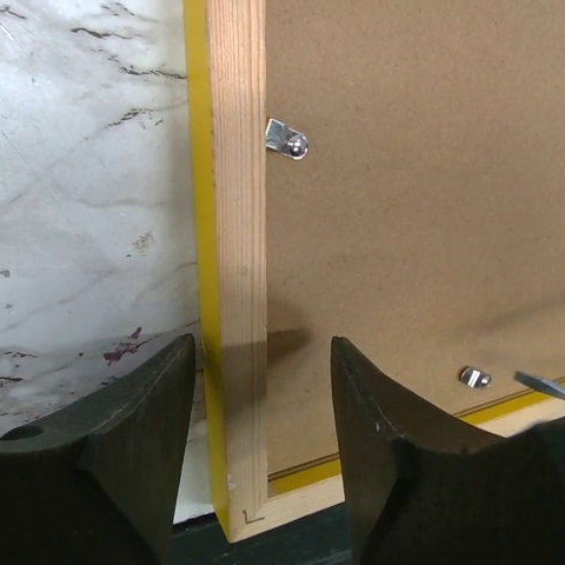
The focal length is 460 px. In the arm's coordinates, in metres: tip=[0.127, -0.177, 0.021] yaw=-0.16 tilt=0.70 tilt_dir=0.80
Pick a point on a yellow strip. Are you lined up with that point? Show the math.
Yellow strip: pixel (197, 30)
Going straight down, the gripper lands at: (262, 346)
Offset right in the image ≈ -0.015 m
Offset up in the image ≈ 0.090 m
Image right, in the arm's axes = (cos(yaw), sin(yaw)) = (cos(-0.16), sin(-0.16)) = (0.987, -0.159)
Image up, in the arm's axes = (-sin(yaw), cos(yaw)) = (0.159, 0.987)
Move = offset right × image right + offset up × image up = -0.015 × (0.987, -0.159) + 0.090 × (0.159, 0.987) = (0.000, 0.091) m
Target = tip + move = (0.127, -0.177) + (0.000, 0.091) = (0.127, -0.086) m
Length of the move = √(0.000² + 0.091²) = 0.091 m
Lined up (within 0.02 m)? 0.091 ≥ 0.02, so no
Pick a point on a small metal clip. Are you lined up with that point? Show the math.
Small metal clip: pixel (287, 141)
Going straight down, the gripper lands at: (262, 346)
Offset right in the image ≈ 0.010 m
Offset up in the image ≈ 0.062 m
Image right, in the arm's axes = (cos(yaw), sin(yaw)) = (cos(-0.16), sin(-0.16)) = (0.987, -0.159)
Image up, in the arm's axes = (-sin(yaw), cos(yaw)) = (0.159, 0.987)
Move = offset right × image right + offset up × image up = 0.010 × (0.987, -0.159) + 0.062 × (0.159, 0.987) = (0.020, 0.060) m
Target = tip + move = (0.127, -0.177) + (0.020, 0.060) = (0.147, -0.117) m
Length of the move = √(0.020² + 0.060²) = 0.063 m
Lined up (within 0.02 m)? 0.063 ≥ 0.02, so no
